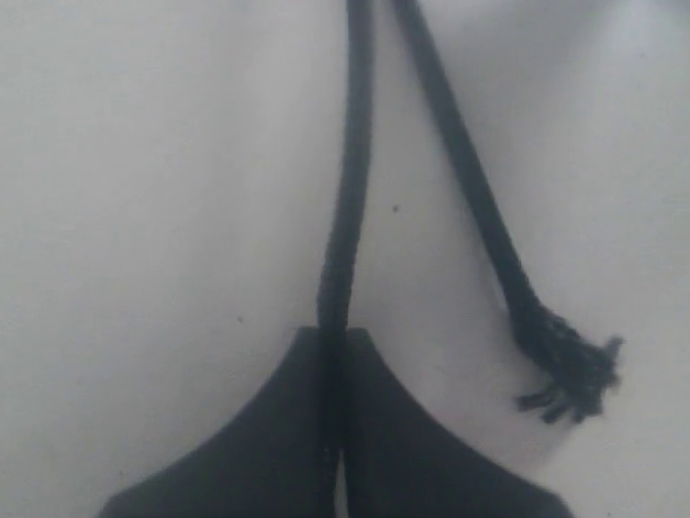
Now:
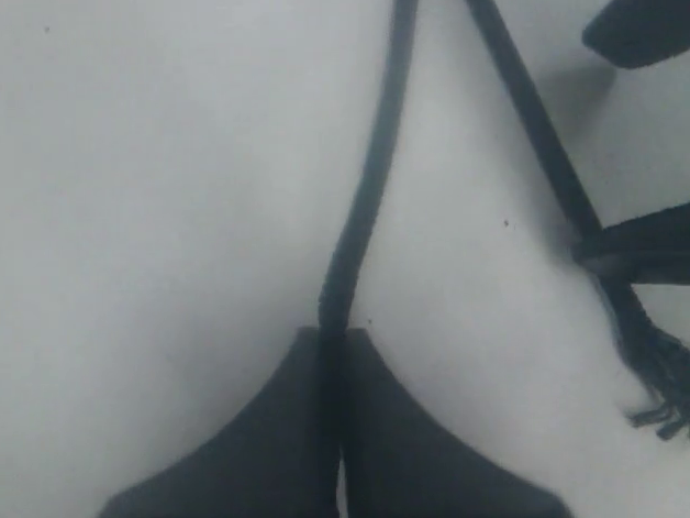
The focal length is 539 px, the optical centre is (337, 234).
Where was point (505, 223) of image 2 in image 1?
[395, 209]
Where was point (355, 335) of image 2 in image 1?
on the gripper
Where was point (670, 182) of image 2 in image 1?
[561, 169]
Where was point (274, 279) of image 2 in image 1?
[123, 272]
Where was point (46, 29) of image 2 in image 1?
out of view
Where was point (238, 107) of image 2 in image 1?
[82, 63]
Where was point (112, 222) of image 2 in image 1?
out of view
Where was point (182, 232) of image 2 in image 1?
[2, 214]
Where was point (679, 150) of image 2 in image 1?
[570, 136]
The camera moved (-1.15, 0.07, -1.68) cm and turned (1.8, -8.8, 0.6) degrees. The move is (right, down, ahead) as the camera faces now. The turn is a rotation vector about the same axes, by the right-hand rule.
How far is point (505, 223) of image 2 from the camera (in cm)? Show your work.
Same point in image 1: (395, 209)
Lens distortion: small
With the camera's turn undone = (395, 209) rotated by (-1.8, 8.8, -0.6) degrees = (481, 224)
Parallax in x = 481 - 505 = -24 px
Pixels from centre = 481 - 337 = 144 px
Depth = (focal length * move right - pixels from centre * move ahead) / parallax = (539 * (-1.15) - 144 * (-1.68)) / (-24) = (-619.85 - (-241.92)) / (-24) = -377.93 / (-24) = 15.7 cm
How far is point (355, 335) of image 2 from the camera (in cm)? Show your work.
Same point in image 1: it moves with the camera, so can't triangulate
Estimated depth ≈ 11.3 cm
